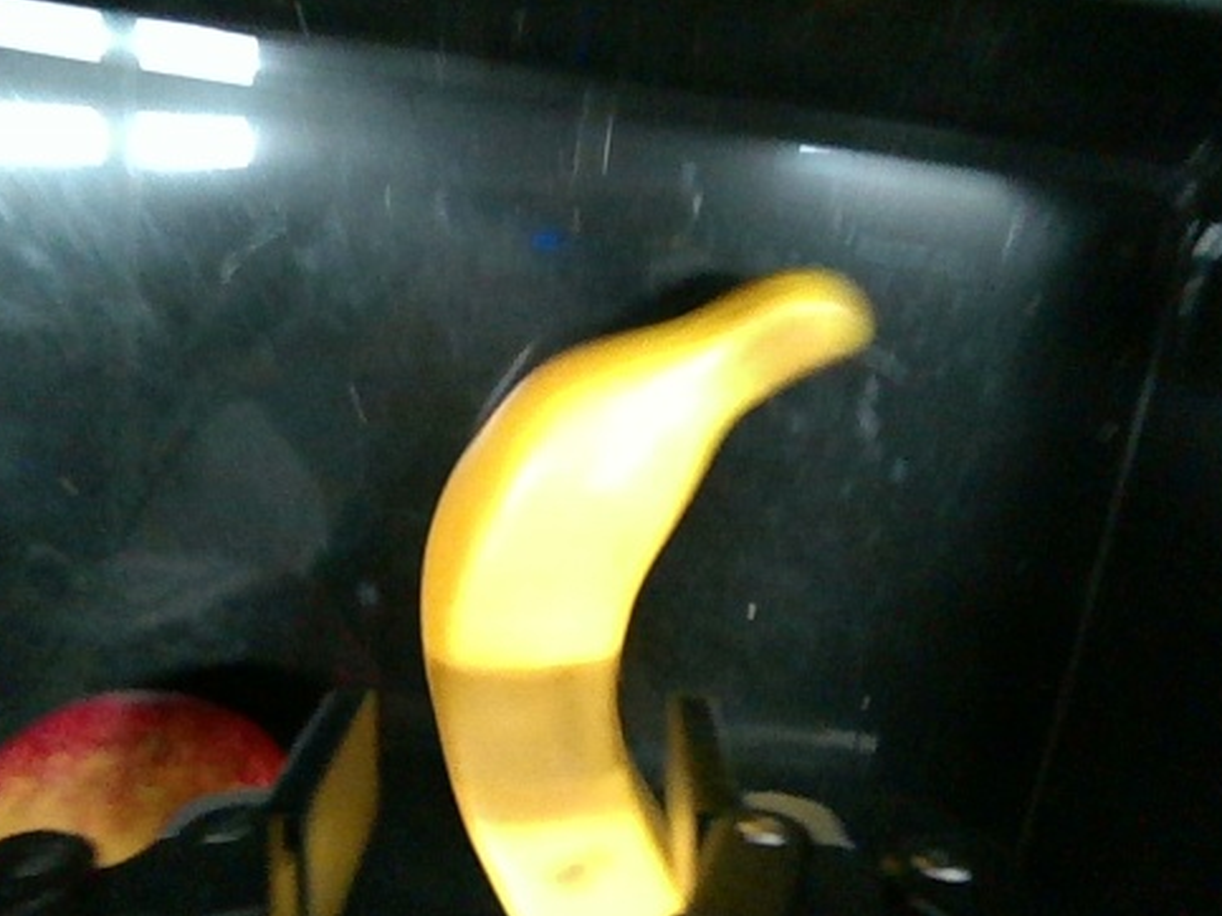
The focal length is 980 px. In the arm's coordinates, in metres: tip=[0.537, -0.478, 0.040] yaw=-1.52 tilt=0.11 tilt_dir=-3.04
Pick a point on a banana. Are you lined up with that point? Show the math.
Banana: at (570, 649)
Where the gripper would land: (520, 755)
Error right in the picture ≈ 0.009 m
Error up in the picture ≈ 0.018 m
Picture right, in the arm's axes = (cos(yaw), sin(yaw)) = (cos(-1.52), sin(-1.52)) = (0.051, -0.999)
Picture up, in the arm's axes = (-sin(yaw), cos(yaw)) = (0.999, 0.051)
Move = error right × picture right + error up × picture up = 0.009 × (0.051, -0.999) + 0.018 × (0.999, 0.051) = (0.018, -0.008) m
New position = tip + move = (0.537, -0.478) + (0.018, -0.008) = (0.555, -0.486) m
Length of the move = √(0.018² + (-0.008)²) = 0.01970 m
Lined up (within 0.02 m)? 0.01970 < 0.02, so yes
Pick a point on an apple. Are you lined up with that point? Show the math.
Apple: at (77, 790)
Where the gripper would land: (520, 755)
Error right in the picture ≈ -0.075 m
Error up in the picture ≈ -0.001 m
Picture right, in the arm's axes = (cos(yaw), sin(yaw)) = (cos(-1.52), sin(-1.52)) = (0.051, -0.999)
Picture up, in the arm's axes = (-sin(yaw), cos(yaw)) = (0.999, 0.051)
Move = error right × picture right + error up × picture up = -0.075 × (0.051, -0.999) + (-0.001) × (0.999, 0.051) = (-0.005, 0.075) m
New position = tip + move = (0.537, -0.478) + (-0.005, 0.075) = (0.532, -0.403) m
Length of the move = √((-0.005)² + 0.075²) = 0.075 m
Lined up (within 0.02 m)? 0.075 ≥ 0.02, so no
